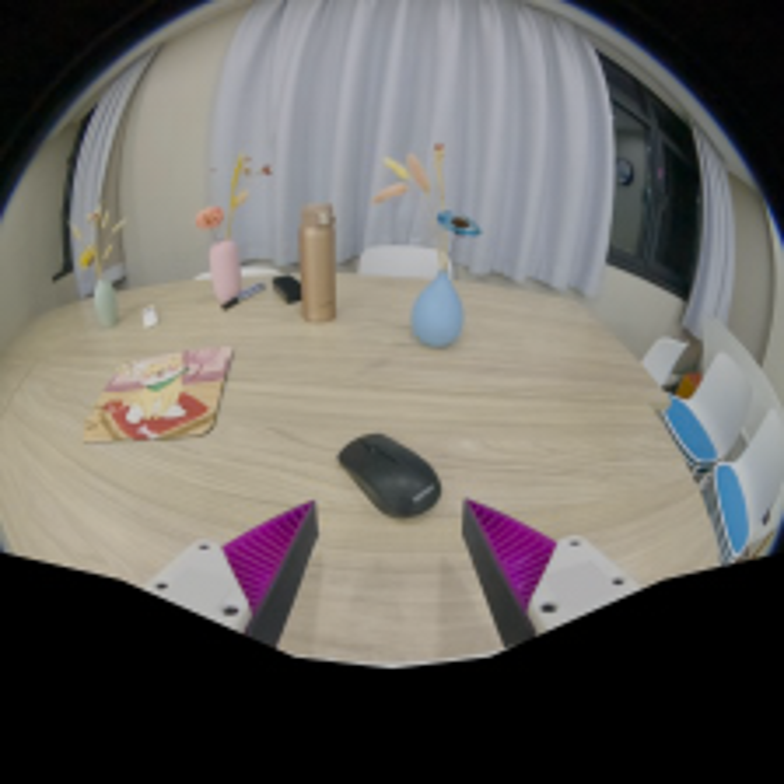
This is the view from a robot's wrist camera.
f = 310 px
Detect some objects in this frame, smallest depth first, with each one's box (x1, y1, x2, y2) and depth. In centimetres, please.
1. small white object: [144, 539, 252, 630], 7.0 cm
2. small white object: [528, 536, 640, 634], 7.0 cm
3. black computer mouse: [340, 434, 441, 518], 26.2 cm
4. colorful illustrated mouse pad: [84, 346, 231, 441], 35.6 cm
5. artificial flower: [438, 210, 483, 234], 37.6 cm
6. brown bottle: [298, 203, 336, 322], 44.6 cm
7. blue vase: [413, 270, 462, 346], 45.0 cm
8. pink vase: [210, 242, 242, 304], 56.1 cm
9. small black object: [273, 276, 301, 304], 61.1 cm
10. white chair: [357, 245, 438, 280], 107.5 cm

